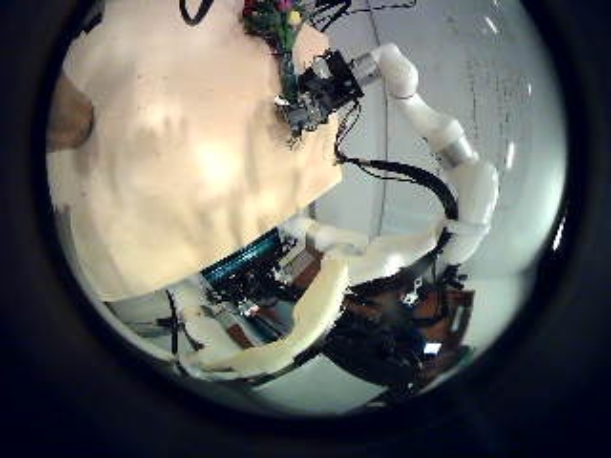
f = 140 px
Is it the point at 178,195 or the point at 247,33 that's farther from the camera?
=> the point at 247,33
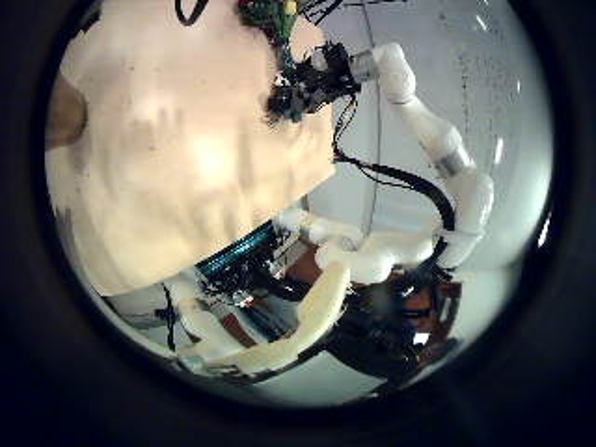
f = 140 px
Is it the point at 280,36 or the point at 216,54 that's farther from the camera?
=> the point at 280,36
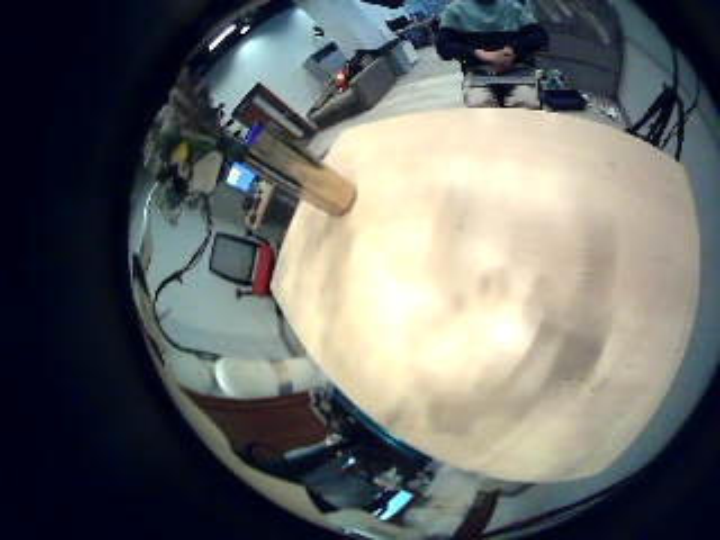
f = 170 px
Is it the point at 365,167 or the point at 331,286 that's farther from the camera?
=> the point at 365,167
